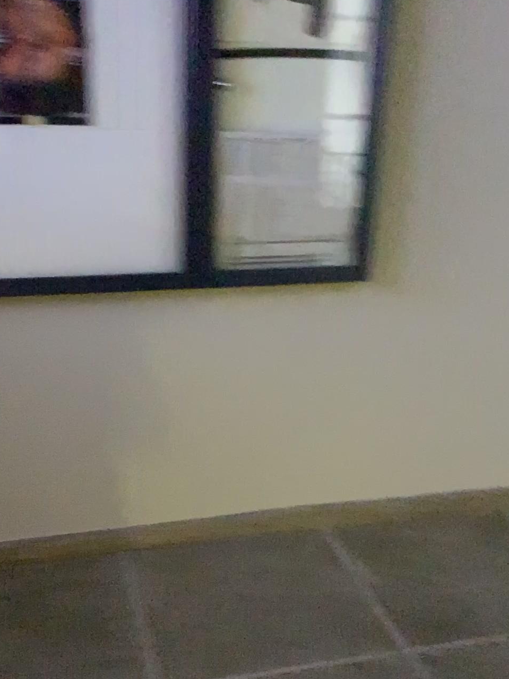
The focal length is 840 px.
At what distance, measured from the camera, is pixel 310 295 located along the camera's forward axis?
2.63 metres

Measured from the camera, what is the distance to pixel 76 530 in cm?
265

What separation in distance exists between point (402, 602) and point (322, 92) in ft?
4.90

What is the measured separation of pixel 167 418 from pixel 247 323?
0.39 m

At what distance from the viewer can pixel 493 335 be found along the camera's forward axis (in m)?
2.88

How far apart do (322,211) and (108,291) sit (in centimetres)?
68

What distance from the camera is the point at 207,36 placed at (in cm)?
230

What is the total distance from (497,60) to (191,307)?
3.87 ft

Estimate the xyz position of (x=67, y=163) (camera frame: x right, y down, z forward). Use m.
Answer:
(-0.51, -0.48, 2.29)

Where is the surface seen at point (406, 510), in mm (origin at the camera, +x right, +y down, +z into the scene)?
(530, 599, 2946)

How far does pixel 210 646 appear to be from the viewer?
7.38 feet

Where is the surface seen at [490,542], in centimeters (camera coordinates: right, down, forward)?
(78, 67, 279)

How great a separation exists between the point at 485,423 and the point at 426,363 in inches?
14.1

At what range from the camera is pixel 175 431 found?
8.69 ft

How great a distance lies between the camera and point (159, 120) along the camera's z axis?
231 centimetres

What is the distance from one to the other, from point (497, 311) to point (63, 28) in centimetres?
163

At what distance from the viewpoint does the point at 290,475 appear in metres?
2.82

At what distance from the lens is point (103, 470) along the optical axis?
2617 mm
